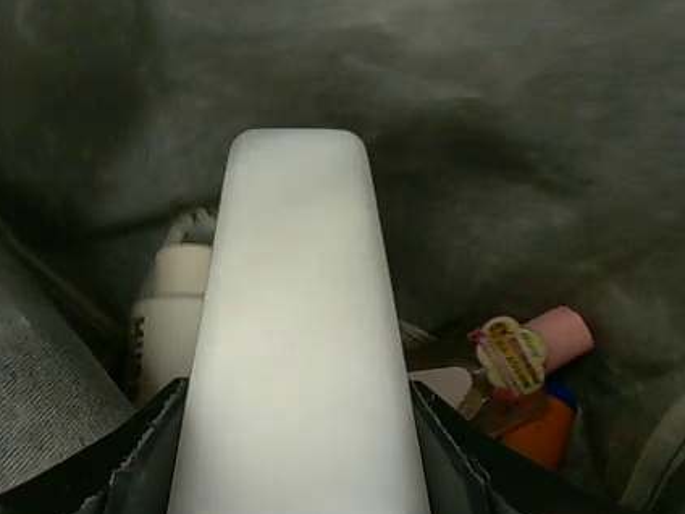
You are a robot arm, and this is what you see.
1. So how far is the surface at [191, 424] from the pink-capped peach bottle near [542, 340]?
Looks like 263mm.
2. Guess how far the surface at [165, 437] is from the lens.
Looks like 110mm.
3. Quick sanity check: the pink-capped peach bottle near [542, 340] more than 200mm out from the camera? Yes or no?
yes
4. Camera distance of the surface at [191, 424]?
About 115mm from the camera.
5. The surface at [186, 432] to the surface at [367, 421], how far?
It's about 34mm.
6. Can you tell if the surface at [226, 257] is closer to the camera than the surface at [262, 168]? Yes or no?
yes
